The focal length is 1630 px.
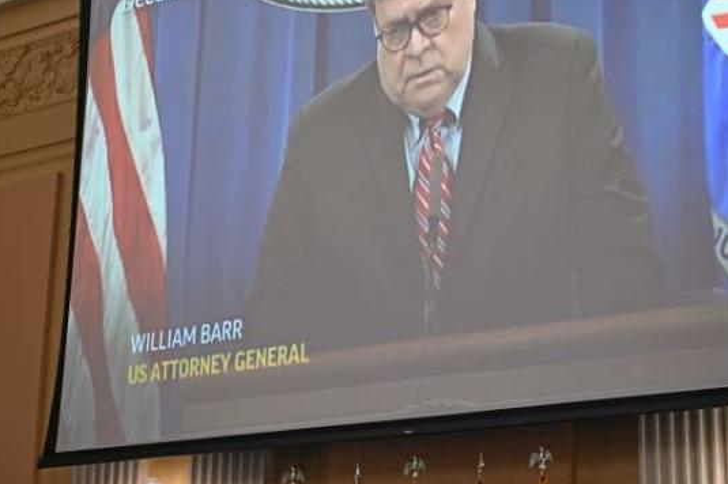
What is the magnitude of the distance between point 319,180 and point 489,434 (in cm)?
163

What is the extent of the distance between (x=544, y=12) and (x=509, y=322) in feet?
5.24

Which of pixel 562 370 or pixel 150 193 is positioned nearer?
pixel 562 370

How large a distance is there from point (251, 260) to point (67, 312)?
4.43ft

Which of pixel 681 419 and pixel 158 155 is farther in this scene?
pixel 158 155

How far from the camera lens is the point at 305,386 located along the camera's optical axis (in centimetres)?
840

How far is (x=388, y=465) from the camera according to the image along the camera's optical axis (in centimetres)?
862

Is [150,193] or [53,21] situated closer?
[150,193]

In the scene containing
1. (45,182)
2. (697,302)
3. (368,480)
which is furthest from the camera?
(45,182)

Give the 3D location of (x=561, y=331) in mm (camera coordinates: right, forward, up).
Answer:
(917, 7554, -414)

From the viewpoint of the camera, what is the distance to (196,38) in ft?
31.1

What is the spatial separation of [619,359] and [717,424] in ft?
1.95

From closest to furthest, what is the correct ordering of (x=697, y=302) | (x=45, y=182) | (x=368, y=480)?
(x=697, y=302)
(x=368, y=480)
(x=45, y=182)

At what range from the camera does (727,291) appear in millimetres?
7146

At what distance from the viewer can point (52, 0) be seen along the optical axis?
1120cm

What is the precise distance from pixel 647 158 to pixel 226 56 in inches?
111

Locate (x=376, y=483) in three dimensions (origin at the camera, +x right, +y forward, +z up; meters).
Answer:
(0.07, 8.65, -1.28)

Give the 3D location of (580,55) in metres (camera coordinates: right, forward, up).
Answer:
(1.06, 7.96, 0.92)

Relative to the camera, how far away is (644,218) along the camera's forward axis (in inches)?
296

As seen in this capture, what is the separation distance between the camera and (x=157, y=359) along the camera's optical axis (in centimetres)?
907

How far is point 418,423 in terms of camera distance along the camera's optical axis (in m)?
7.90

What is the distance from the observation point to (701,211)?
24.1 ft

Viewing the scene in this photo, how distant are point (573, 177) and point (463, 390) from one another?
1.15m
